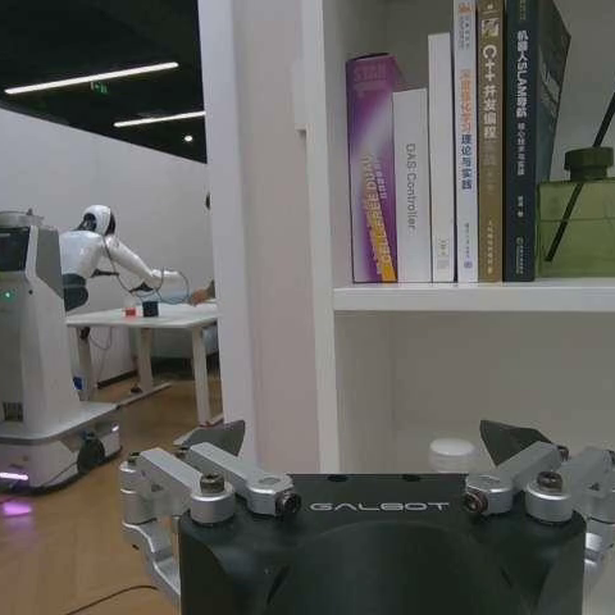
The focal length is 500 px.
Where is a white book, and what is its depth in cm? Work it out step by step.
Location: (410, 137)
Edge pixels: (396, 185), (428, 185)
Apparent span = 428 - 396 = 32 px
Physical span ~ 2.9 cm
Depth = focal length * physical span / apparent span = 500 * 2.9 / 32 = 45.3 cm
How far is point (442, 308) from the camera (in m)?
0.403
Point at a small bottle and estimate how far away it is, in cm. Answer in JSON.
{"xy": [596, 242], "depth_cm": 45.8}
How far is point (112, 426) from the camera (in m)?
2.814
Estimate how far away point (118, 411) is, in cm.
364.9
